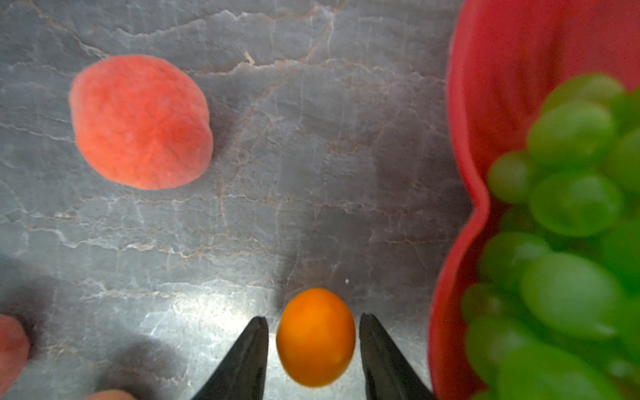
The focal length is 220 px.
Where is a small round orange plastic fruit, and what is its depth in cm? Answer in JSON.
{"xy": [316, 329], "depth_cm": 8.1}
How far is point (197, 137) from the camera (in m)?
0.078
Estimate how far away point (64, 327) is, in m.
0.110
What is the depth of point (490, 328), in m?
0.057
